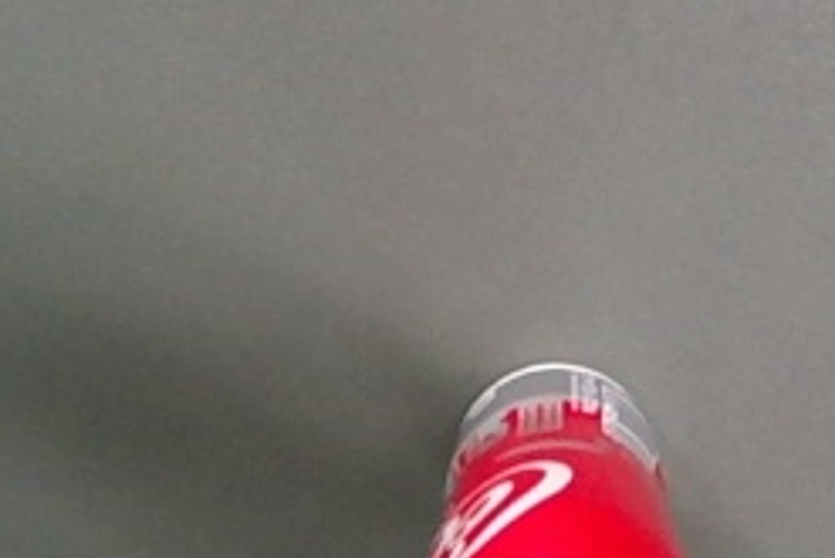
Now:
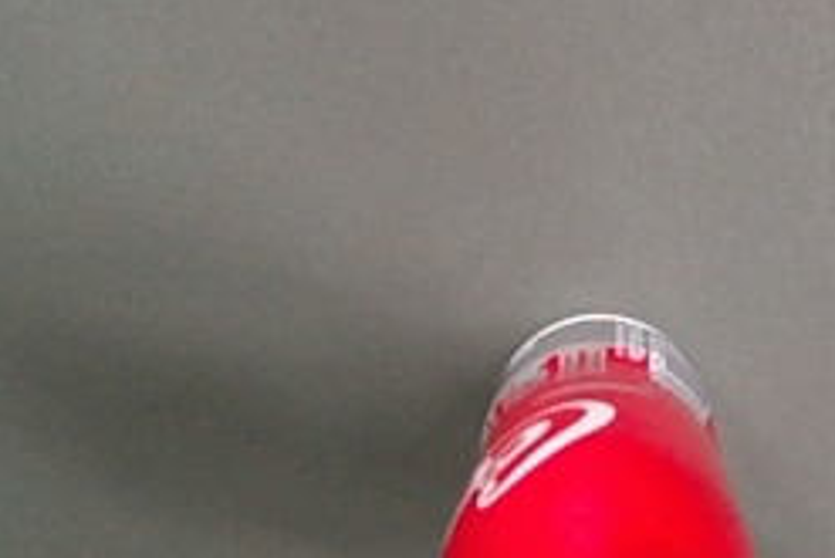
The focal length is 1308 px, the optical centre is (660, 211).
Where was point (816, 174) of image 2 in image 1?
[781, 236]
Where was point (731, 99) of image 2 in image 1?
[703, 168]
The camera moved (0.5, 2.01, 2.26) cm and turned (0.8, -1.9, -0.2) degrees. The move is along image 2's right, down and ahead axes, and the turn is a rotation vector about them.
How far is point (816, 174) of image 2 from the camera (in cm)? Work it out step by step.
Match in image 1: (781, 236)
Lens distortion: small
Corrected for the turn = (781, 236) rotated by (-0.8, 1.9, 0.2) degrees = (825, 255)
Disparity in y = 255 - 174 = 81 px
Pixels from centre = 255 - 211 = 44 px
Depth = (focal length * move down - pixels from centre * move ahead) / disparity = (1308 * 2.01 - 44 * 2.26) / 81 = (2629.08 - 99.44) / 81 = 2529.64 / 81 = 31.2 cm
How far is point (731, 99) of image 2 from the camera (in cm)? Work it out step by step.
Match in image 1: (703, 168)
Lens distortion: small
Corrected for the turn = (703, 168) rotated by (-0.8, 1.9, 0.2) degrees = (747, 186)
Disparity in y = 186 - 99 = 87 px
Pixels from centre = 186 - 211 = -25 px
Depth = (focal length * move down - pixels from centre * move ahead) / disparity = (1308 * 2.01 - (-25) * 2.26) / 87 = (2629.08 - (-56.5)) / 87 = 2685.58 / 87 = 30.9 cm
